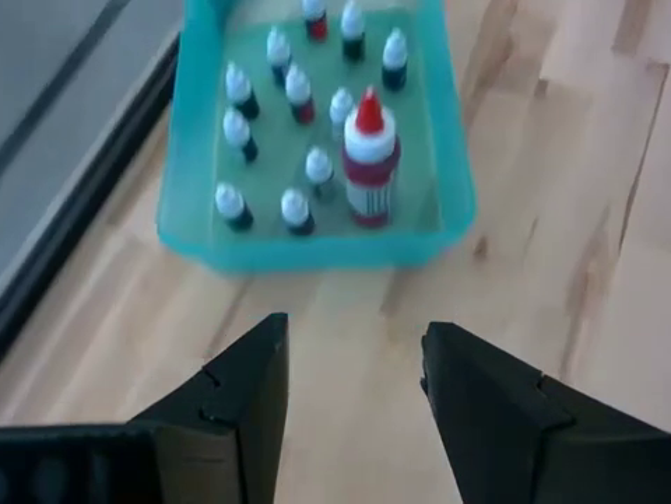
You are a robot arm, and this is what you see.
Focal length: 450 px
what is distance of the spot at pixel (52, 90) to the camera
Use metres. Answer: roughly 1.536 metres
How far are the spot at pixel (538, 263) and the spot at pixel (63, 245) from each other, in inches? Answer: roughly 13.5 inches
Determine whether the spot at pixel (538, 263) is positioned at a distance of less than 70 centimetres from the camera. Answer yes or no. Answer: yes
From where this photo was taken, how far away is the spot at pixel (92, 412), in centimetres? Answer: roughly 29.5 centimetres
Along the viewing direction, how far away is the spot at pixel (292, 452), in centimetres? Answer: roughly 27.7 centimetres
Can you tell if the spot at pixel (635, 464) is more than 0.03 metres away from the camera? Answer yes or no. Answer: yes
